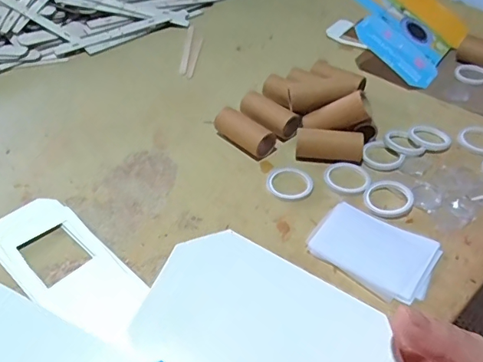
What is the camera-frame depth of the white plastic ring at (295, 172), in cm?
47.9
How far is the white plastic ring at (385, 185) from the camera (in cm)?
45.7
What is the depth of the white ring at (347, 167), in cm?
48.4
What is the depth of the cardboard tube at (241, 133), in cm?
52.1
